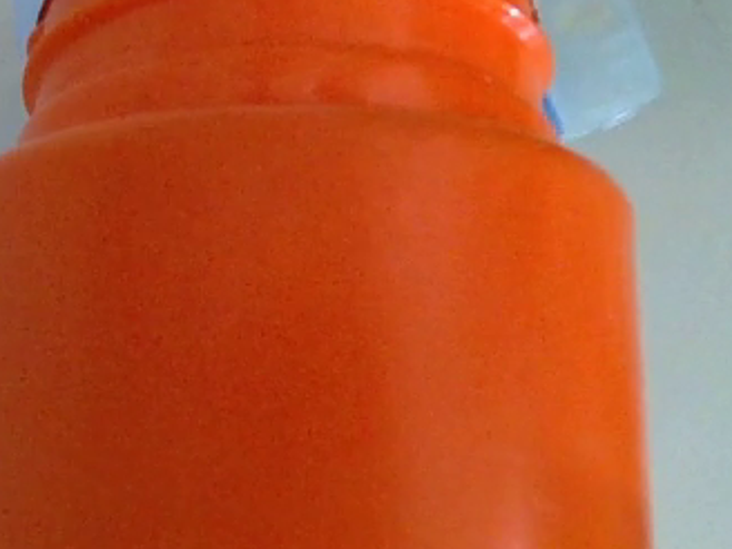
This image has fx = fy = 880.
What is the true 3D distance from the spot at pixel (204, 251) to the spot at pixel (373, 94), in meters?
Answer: 0.017 meters.
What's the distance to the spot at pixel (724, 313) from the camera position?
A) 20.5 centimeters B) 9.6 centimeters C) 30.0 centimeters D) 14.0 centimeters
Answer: A
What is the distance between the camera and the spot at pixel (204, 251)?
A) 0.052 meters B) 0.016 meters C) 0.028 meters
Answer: A
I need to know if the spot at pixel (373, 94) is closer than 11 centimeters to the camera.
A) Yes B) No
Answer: A
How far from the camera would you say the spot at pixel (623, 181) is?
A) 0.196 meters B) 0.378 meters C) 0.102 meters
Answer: A
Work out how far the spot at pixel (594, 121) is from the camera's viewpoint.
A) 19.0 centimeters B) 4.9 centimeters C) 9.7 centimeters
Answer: A
